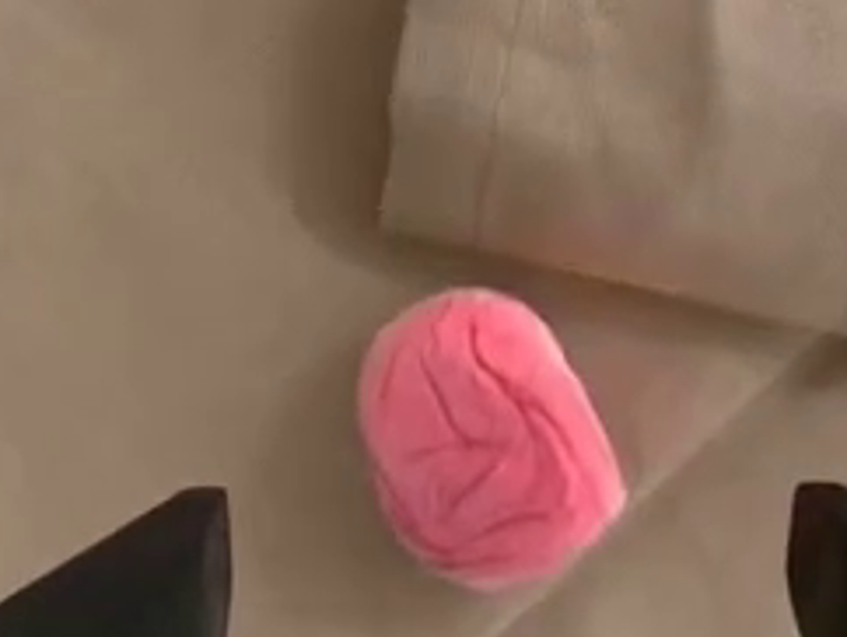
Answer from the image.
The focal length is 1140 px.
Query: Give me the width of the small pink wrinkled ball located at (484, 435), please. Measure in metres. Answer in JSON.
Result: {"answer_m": 0.027}
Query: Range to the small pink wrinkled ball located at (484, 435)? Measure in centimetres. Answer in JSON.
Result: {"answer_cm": 13.0}
